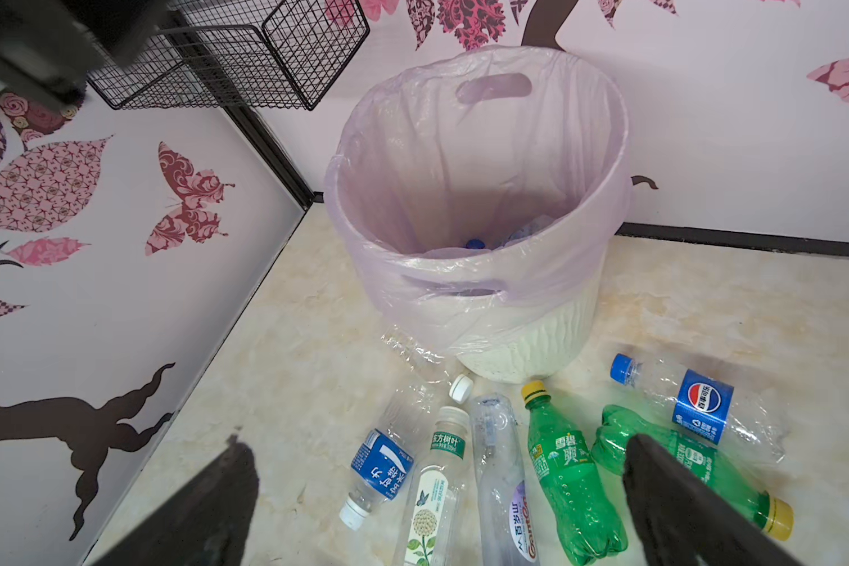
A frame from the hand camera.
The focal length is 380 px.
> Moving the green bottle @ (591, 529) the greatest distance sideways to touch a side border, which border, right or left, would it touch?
left
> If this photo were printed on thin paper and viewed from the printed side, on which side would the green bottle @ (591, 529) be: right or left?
right
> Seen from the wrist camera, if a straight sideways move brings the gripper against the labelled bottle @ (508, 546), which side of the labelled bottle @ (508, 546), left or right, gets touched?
left
